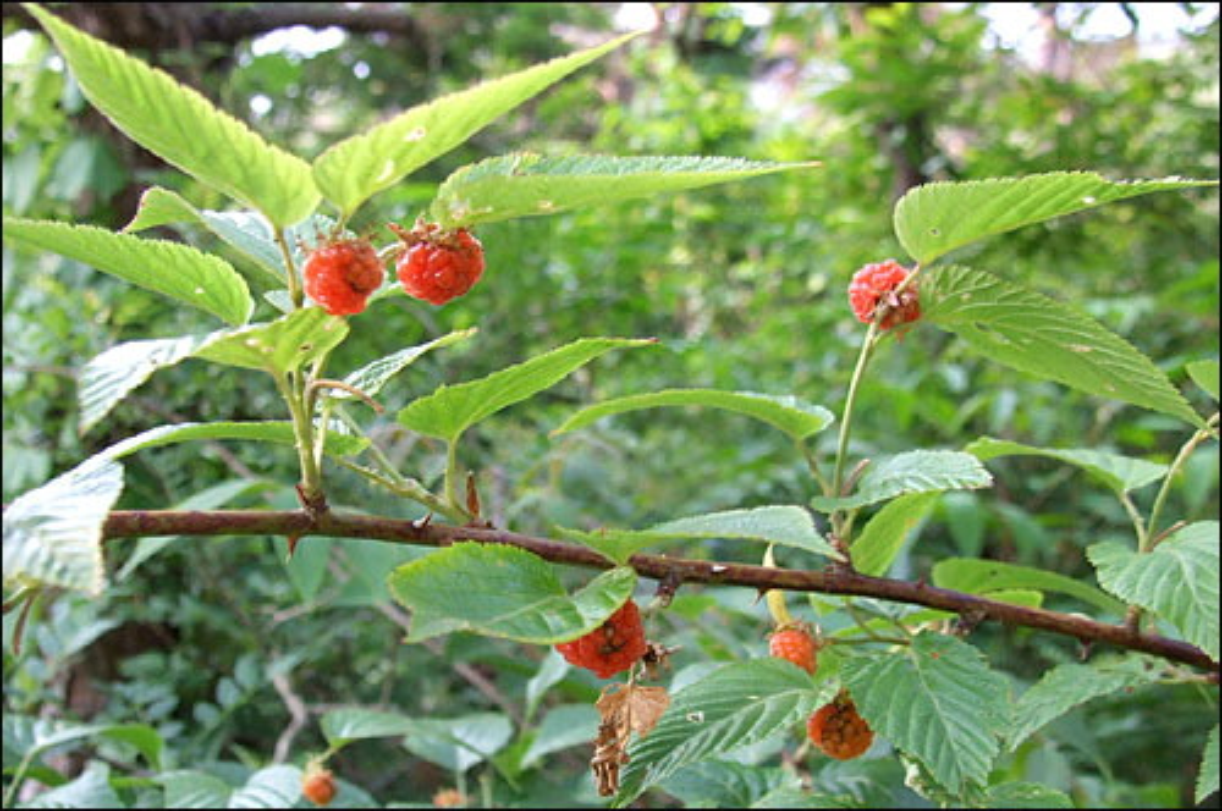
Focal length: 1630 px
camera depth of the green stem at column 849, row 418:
0.28 meters
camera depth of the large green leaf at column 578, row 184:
0.22 meters
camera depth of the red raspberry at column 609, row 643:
0.25 meters
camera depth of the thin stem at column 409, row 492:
0.25 meters
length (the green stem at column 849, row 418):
0.04 meters
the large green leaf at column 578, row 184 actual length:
0.05 meters
